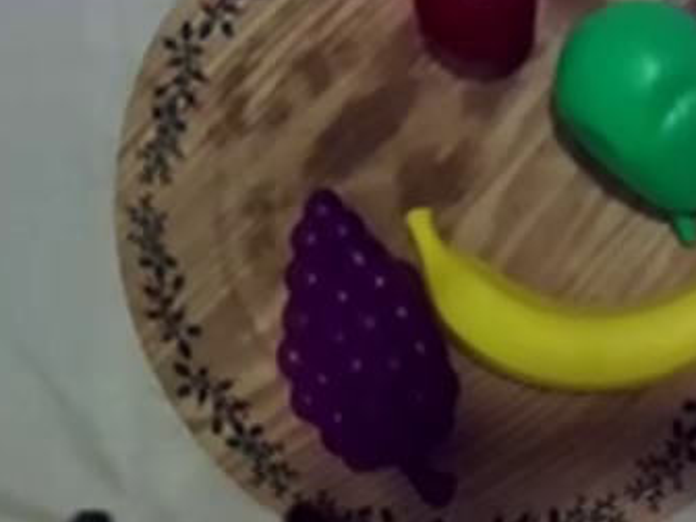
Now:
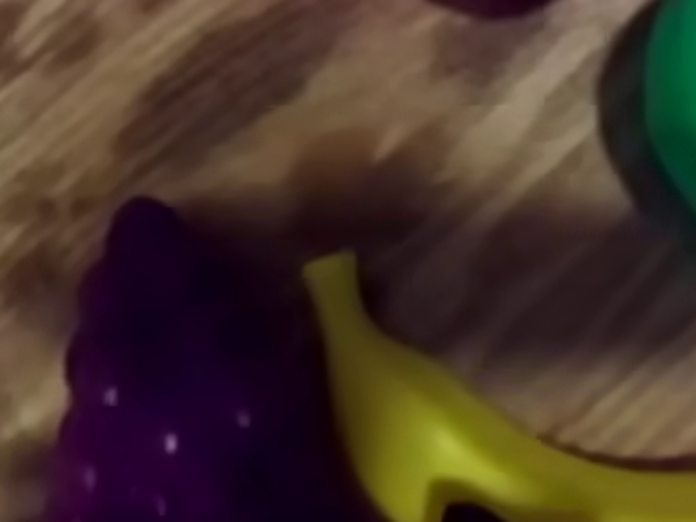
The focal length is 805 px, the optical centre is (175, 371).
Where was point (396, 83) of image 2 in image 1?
[445, 122]
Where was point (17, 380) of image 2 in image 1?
[253, 305]
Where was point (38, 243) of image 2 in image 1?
[263, 226]
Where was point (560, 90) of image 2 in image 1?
[529, 114]
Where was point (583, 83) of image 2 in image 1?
[541, 109]
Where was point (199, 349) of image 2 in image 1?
[354, 252]
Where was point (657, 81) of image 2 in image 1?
[558, 96]
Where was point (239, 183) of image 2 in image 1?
[370, 182]
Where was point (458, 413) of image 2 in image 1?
[488, 279]
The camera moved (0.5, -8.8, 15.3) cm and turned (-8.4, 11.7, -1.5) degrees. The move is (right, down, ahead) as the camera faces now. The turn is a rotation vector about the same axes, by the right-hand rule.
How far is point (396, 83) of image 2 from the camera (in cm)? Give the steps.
Match in image 1: (445, 122)
Lens distortion: too large to triangulate
Depth ≈ 16.8 cm
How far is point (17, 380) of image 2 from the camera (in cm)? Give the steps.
Match in image 1: (253, 305)
Lens distortion: small
Corrected for the turn = (253, 305) rotated by (8.4, -11.7, 1.5) degrees = (91, 183)
Parallax in y = 183 − 380 = -197 px
Pixels from centre = 183 − 371 = -188 px
Depth = (focal length × move down − pixels from centre × move ahead) ÷ parallax = (805 × (-8.8) − (-188) × 15.3) ÷ (-197) = (-7084 − (-2876.4)) ÷ (-197) = -4207.6 ÷ (-197) = 21.4 cm
